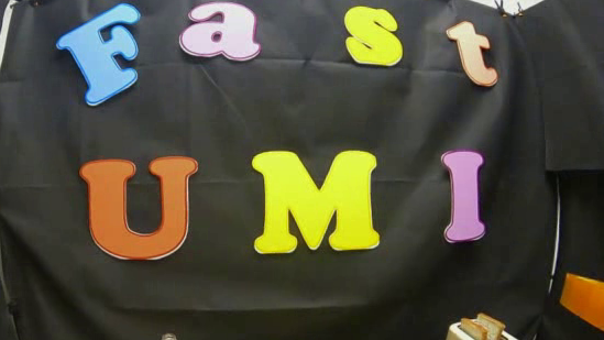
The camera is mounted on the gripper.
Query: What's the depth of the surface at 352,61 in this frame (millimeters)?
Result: It's about 973mm away.
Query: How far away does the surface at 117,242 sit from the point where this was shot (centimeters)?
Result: About 78.9cm.
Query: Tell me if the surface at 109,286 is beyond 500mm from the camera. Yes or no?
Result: Yes.
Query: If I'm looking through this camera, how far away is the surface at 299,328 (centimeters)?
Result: About 84.9cm from the camera.
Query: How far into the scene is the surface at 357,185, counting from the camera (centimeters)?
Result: 93.8cm from the camera.
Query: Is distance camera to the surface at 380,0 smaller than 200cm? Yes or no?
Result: Yes.
